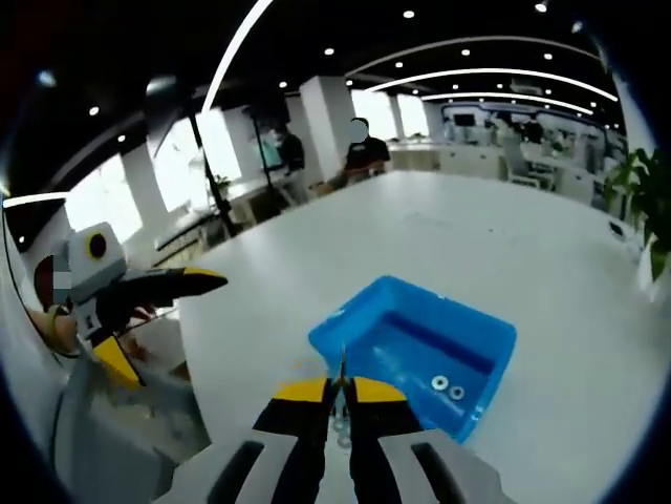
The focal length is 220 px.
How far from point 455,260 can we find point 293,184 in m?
2.108

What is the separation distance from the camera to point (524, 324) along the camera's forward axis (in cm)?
19.8

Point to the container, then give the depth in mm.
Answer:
[419, 340], 230 mm

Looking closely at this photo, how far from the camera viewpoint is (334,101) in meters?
3.096

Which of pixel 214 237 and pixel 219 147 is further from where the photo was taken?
pixel 219 147

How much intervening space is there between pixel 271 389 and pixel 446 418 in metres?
0.185

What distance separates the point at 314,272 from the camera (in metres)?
0.407

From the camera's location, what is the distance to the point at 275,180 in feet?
6.608

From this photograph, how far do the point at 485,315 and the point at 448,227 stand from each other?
0.327 m

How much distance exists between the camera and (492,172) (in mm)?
1826

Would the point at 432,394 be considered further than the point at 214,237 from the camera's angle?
No

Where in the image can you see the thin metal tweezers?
[343, 368]

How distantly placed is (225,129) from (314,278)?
167.63 inches

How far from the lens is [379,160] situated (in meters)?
2.109

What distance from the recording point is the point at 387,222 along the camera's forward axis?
0.533m

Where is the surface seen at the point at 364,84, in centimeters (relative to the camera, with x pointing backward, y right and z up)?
(-376.2, 61.0, 424.5)

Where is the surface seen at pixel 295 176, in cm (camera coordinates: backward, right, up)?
(-210.3, -43.5, 94.6)

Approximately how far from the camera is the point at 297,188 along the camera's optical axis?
218.6 cm

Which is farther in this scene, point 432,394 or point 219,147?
point 219,147
